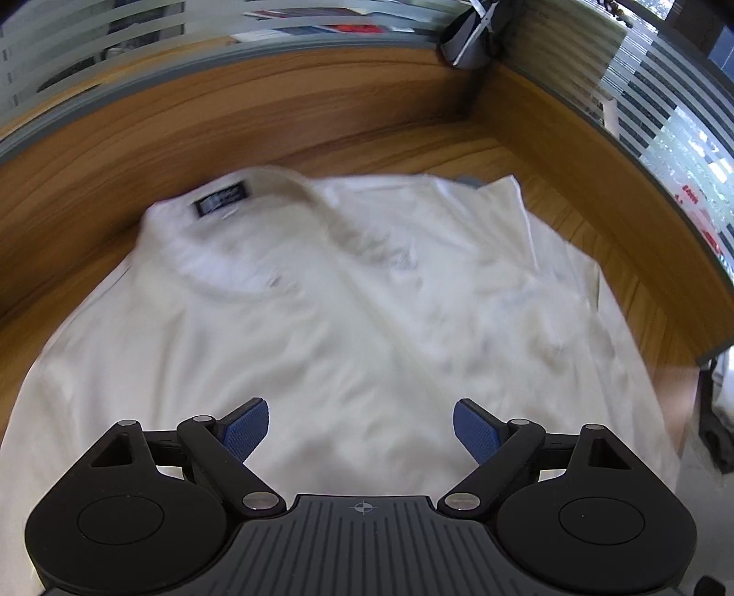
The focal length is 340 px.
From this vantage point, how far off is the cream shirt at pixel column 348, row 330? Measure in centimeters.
22 cm
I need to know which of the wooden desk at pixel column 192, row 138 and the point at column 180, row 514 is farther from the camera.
The wooden desk at pixel column 192, row 138
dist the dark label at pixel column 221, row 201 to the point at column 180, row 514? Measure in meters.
0.27 m
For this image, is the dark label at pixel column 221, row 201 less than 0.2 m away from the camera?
No
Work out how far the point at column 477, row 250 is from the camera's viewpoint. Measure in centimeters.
28 cm
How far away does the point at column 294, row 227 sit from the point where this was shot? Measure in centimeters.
26 cm
